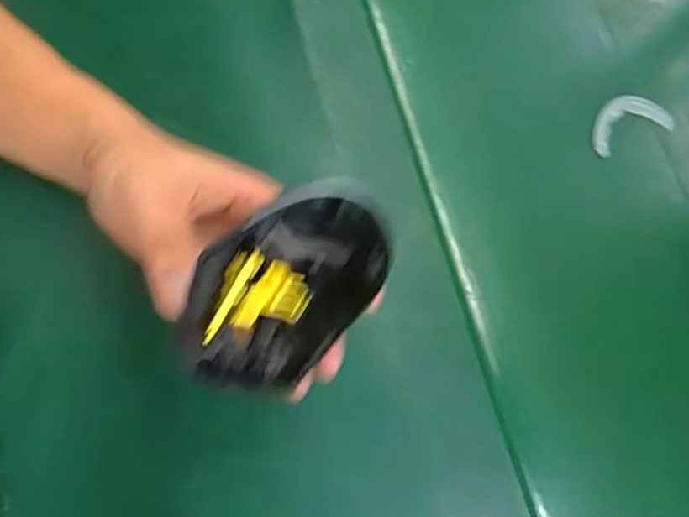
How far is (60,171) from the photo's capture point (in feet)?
1.088

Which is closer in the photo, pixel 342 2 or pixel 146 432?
pixel 146 432

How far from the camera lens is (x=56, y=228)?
35.1 centimetres

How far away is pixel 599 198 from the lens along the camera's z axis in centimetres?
73.2

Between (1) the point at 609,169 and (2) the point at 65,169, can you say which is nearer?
(2) the point at 65,169

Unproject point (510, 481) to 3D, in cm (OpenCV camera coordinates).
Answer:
(9.6, 12.9, 35.8)

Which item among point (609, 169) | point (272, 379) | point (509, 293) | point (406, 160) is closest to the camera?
point (272, 379)

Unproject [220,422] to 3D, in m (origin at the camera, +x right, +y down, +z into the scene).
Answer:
(-0.076, 0.100, 0.359)

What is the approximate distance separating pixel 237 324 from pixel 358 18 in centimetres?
26.3

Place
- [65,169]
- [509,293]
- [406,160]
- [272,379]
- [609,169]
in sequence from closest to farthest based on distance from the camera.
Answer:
[272,379] → [65,169] → [406,160] → [609,169] → [509,293]

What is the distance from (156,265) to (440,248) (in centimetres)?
20.8

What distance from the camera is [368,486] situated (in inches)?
13.89

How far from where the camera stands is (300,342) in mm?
278

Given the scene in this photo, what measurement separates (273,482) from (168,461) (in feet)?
0.212

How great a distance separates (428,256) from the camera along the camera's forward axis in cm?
39.1

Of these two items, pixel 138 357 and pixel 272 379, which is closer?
pixel 272 379

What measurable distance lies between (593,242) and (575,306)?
84mm

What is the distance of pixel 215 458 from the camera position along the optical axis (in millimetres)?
354

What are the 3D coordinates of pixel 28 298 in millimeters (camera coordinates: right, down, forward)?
(-201, 25, 357)

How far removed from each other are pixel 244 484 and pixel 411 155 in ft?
0.790

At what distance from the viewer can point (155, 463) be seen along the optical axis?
353 millimetres

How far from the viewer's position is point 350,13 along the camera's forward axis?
41.3 centimetres
